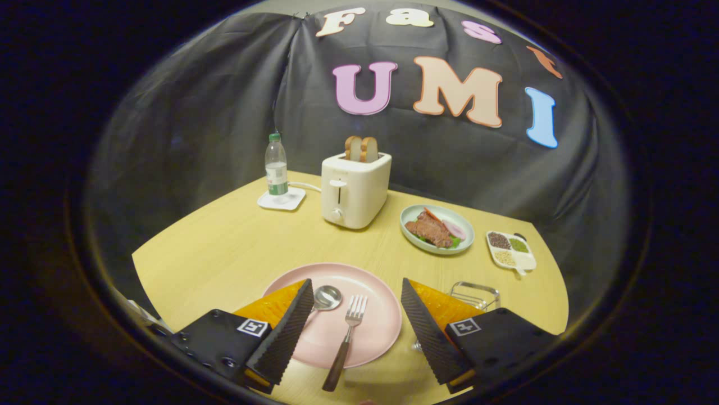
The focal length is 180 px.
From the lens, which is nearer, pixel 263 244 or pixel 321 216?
pixel 263 244

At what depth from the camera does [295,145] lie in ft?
2.78

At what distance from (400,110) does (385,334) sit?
29.72 inches

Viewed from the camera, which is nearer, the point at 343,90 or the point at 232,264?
the point at 232,264

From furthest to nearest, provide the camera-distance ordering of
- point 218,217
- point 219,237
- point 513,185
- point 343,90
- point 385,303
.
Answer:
point 343,90 > point 513,185 > point 218,217 > point 219,237 > point 385,303

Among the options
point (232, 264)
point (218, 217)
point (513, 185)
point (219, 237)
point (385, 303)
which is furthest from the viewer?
point (513, 185)

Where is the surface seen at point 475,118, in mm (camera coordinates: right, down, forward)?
(406, -379, 495)

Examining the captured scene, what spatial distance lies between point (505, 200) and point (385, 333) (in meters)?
0.69

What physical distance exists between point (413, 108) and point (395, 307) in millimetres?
702

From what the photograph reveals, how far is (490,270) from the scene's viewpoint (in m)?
0.33

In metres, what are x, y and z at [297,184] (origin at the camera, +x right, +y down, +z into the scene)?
(-0.252, -0.110, 0.668)

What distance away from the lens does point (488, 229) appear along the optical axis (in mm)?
480

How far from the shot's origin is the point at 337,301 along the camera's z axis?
0.25 metres

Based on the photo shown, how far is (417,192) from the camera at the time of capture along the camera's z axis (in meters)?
0.73

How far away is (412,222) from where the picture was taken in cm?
45.6

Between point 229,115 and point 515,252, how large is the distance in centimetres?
126.4

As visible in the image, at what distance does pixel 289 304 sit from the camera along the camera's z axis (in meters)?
0.10

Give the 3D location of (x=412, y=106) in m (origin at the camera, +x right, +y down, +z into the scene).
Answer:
(0.184, -0.446, 0.569)

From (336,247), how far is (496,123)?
0.71 m

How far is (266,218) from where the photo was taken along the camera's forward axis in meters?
0.45

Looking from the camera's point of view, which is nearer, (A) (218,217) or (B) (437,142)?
(A) (218,217)

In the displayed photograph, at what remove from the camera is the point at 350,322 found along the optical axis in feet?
0.73

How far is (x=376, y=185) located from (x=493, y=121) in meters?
0.54
